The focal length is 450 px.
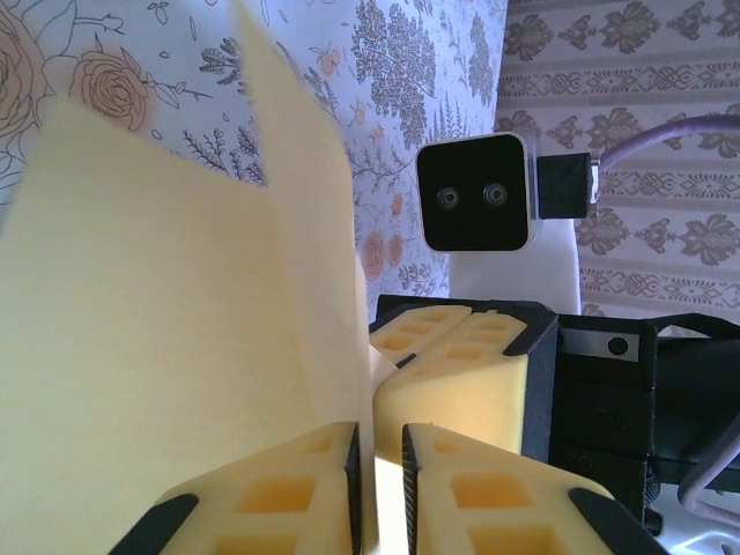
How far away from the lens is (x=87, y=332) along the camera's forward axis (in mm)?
145

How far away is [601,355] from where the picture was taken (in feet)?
0.48

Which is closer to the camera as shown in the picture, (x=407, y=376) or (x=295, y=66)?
(x=407, y=376)

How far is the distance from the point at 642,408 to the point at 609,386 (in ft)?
0.04

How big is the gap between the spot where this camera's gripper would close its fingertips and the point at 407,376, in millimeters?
15

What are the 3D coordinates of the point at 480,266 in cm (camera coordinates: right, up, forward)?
(4.1, 0.5, 17.4)

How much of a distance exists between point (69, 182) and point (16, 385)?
6.4 centimetres

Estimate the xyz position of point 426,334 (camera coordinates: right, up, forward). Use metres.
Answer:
(0.014, -0.016, 0.125)

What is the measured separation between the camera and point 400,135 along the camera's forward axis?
1.203 feet

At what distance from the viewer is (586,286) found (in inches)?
25.50

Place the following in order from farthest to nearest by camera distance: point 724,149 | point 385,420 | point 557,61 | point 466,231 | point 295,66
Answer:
1. point 557,61
2. point 724,149
3. point 295,66
4. point 466,231
5. point 385,420

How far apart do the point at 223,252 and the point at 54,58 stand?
84mm

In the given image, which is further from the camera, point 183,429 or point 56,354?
point 183,429

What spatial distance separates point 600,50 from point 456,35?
11.84 inches

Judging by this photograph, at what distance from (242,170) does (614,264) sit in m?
0.58

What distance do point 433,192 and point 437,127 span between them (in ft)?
0.98

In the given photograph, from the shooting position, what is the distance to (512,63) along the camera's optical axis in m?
0.68

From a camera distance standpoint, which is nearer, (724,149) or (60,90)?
(60,90)

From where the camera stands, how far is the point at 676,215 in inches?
23.40

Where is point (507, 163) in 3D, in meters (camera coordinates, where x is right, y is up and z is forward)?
(0.046, 0.039, 0.154)

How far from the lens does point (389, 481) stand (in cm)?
9.8

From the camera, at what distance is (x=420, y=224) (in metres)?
0.44

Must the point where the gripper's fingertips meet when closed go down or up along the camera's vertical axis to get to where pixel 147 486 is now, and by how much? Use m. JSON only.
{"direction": "down", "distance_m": 0.040}

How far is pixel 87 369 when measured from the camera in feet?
0.47

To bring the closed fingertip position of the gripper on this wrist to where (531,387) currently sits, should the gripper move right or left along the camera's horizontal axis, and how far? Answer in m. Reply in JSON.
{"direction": "right", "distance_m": 0.035}

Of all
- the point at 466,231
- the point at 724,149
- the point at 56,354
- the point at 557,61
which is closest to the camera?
the point at 56,354

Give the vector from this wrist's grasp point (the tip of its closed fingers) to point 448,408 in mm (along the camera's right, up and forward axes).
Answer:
(14, 6, 3)
